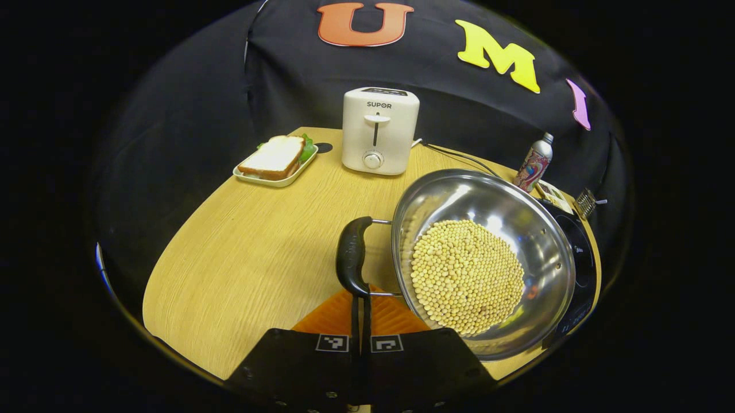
The camera is separated from pixel (213,213) by 0.211 m.
From where the picture was taken, pixel (370,336) is about 0.068 m away.
Between pixel (353,209) and pixel (487,125), the more distant from the lens is pixel (487,125).
Along the camera's viewing axis, pixel (468,213) is 0.239 m out.
In the depth comparison of pixel (410,128) and pixel (254,146), the closer one is pixel (410,128).
The segment joining pixel (254,146) and pixel (213,213) has a length of 0.460 m.
